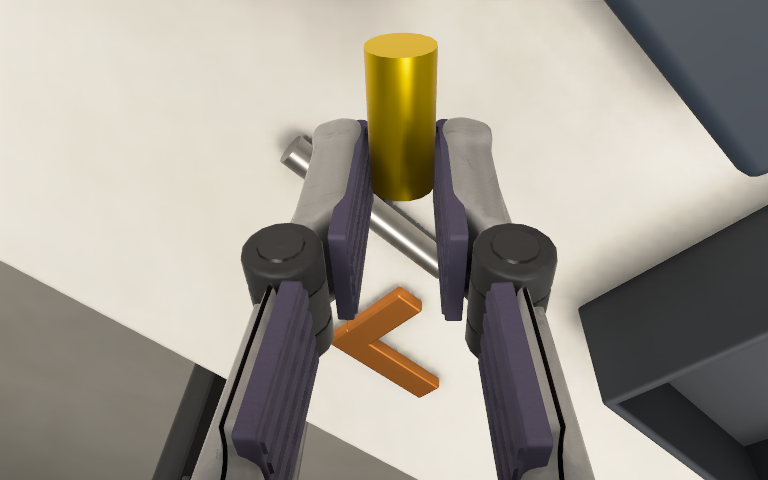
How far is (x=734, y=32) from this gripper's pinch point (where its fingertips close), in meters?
0.098

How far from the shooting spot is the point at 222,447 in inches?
3.15

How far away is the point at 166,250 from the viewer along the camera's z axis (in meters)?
0.296

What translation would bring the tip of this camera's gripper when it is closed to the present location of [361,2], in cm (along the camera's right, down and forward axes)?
(-1.2, -7.6, 7.3)

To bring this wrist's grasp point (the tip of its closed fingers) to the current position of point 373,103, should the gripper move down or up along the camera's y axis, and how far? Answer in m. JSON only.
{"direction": "up", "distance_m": 0.019}

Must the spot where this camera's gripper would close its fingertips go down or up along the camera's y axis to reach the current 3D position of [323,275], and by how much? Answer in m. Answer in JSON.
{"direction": "down", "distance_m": 0.017}

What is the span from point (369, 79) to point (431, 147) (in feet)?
0.071

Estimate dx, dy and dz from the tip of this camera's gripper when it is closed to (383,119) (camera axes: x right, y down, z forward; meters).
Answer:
(-0.004, -0.016, -0.009)

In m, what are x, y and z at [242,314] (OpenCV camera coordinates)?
(-0.080, 0.042, 0.326)

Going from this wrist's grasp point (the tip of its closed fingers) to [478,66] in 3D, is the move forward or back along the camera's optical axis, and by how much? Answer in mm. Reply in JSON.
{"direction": "forward", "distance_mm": 86}

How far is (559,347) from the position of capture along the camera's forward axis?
0.329 m

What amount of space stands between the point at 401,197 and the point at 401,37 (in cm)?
3.6

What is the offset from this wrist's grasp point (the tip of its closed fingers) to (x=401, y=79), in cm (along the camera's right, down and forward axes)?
(-0.1, -2.3, -1.6)

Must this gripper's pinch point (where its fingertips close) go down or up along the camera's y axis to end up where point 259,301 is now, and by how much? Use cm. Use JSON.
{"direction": "down", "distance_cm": 2.2}

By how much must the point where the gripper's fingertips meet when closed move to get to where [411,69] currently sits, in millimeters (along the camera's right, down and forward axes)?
(2, -25, -17)

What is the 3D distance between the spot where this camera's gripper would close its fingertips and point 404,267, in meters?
0.161

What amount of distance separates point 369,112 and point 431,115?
1.4 centimetres

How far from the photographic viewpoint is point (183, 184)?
267mm

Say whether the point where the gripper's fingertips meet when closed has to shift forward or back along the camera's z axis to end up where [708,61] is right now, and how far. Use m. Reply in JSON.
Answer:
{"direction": "forward", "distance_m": 0.019}

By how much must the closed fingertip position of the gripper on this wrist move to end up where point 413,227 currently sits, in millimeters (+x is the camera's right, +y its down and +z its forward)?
(10, 5, 132)
